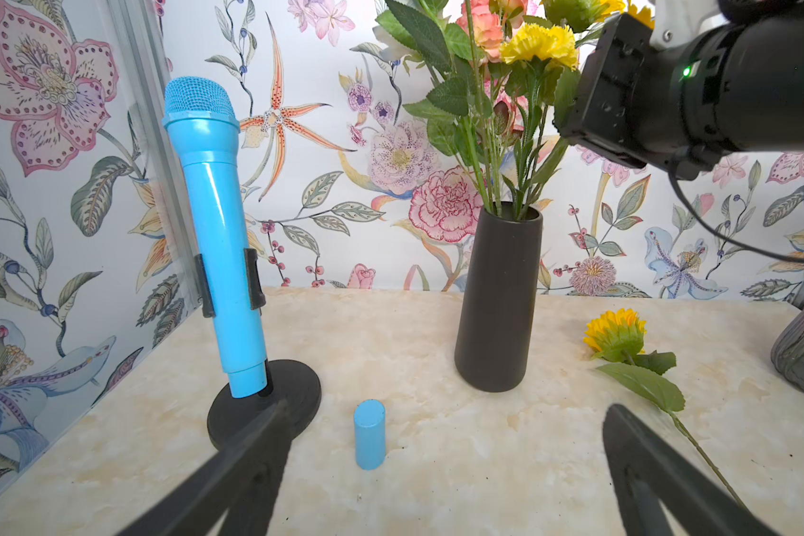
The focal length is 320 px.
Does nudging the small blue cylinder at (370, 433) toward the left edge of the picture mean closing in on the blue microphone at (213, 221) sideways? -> yes
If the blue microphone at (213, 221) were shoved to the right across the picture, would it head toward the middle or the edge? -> the middle
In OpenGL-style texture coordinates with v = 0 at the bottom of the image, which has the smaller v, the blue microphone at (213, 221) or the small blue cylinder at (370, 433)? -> the small blue cylinder
